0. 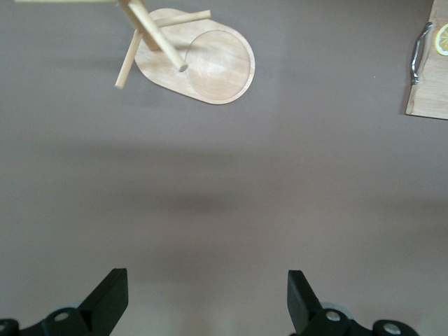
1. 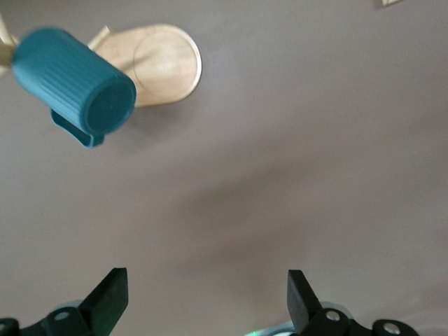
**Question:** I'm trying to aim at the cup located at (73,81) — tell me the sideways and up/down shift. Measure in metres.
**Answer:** Left 0.146 m and up 0.143 m

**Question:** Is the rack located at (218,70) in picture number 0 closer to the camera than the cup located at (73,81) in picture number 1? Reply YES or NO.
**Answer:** NO

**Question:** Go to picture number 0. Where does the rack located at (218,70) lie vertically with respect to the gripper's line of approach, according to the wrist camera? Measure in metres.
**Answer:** Up 0.215 m

